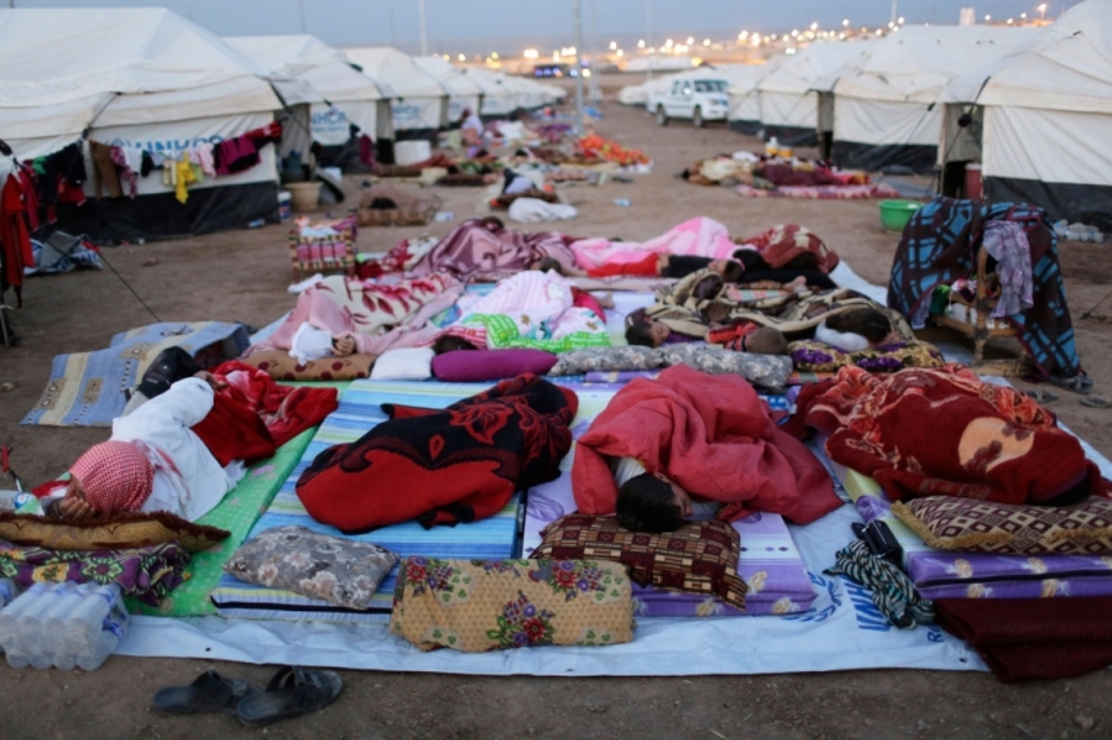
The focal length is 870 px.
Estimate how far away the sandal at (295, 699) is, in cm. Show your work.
Endpoints: (235, 708), (342, 680)
Physical size ≈ 36.1 cm
Apparent size = sqrt((342 - 235)^2 + (708 - 680)^2) = 111 px
Depth = focal length * physical size / apparent size = 870 * 36.1 / 111 = 282.9 cm
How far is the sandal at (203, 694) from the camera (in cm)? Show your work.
Endpoints: (154, 695), (254, 689)
Physical size ≈ 33.3 cm
Apparent size = sqrt((254 - 154)^2 + (695 - 689)^2) = 100 px
Depth = focal length * physical size / apparent size = 870 * 33.3 / 100 = 289.7 cm
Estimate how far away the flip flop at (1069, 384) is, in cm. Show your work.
Endpoints: (1049, 382), (1091, 379)
Physical size ≈ 26.3 cm
Apparent size = sqrt((1091 - 1049)^2 + (382 - 379)^2) = 42 px
Depth = focal length * physical size / apparent size = 870 * 26.3 / 42 = 544.8 cm
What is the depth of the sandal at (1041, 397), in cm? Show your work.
Endpoints: (1025, 391), (1055, 401)
Physical size ≈ 19.3 cm
Apparent size = sqrt((1055 - 1025)^2 + (401 - 391)^2) = 32 px
Depth = focal length * physical size / apparent size = 870 * 19.3 / 32 = 524.7 cm
